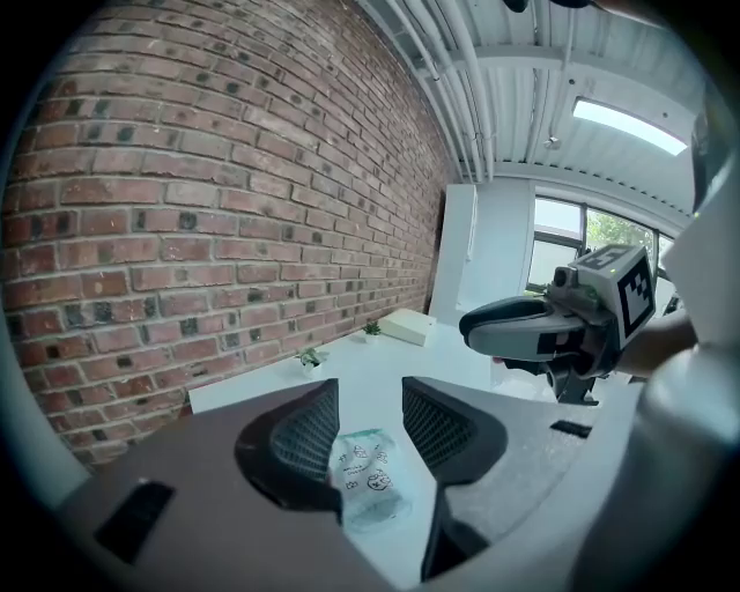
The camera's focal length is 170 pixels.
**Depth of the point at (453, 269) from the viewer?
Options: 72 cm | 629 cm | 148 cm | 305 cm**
148 cm

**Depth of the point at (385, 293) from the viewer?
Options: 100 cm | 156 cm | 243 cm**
100 cm

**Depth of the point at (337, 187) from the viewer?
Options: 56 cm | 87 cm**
56 cm

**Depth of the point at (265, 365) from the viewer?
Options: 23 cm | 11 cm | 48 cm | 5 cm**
48 cm

